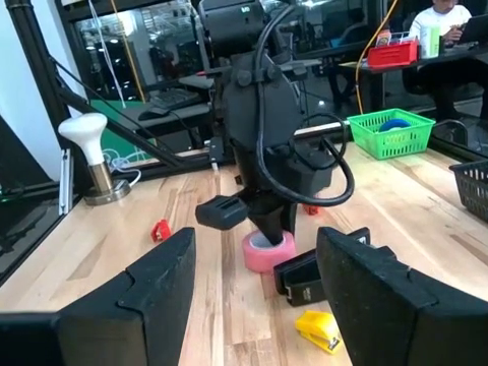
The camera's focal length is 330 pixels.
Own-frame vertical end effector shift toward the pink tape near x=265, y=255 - down
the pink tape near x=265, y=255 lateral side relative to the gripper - right
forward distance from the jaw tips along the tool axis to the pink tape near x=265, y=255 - 22.6 centimeters
